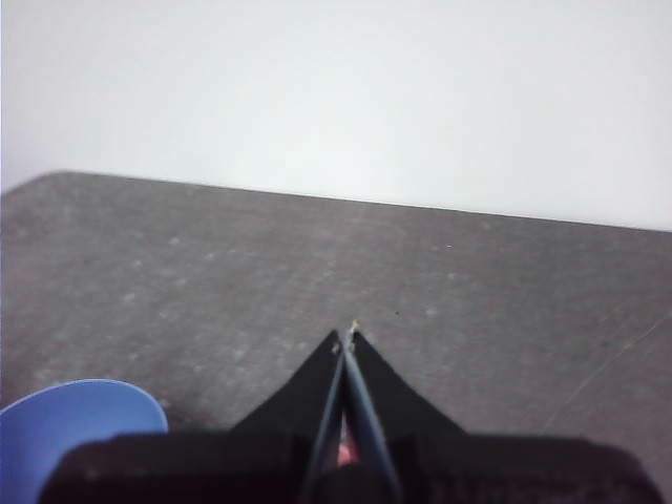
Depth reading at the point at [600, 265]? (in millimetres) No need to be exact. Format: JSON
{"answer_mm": 651}

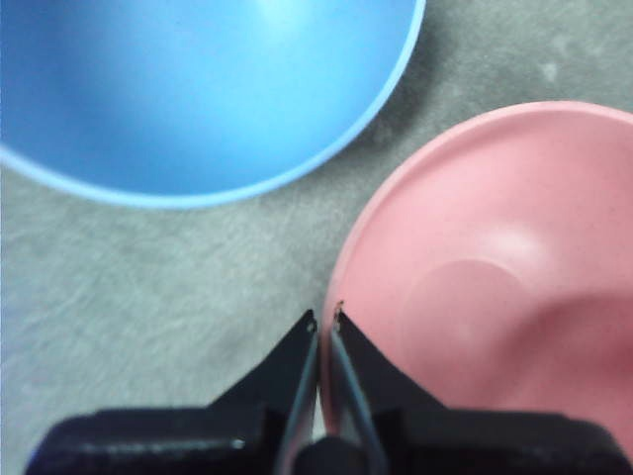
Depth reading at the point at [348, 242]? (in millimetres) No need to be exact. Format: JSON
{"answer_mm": 123}

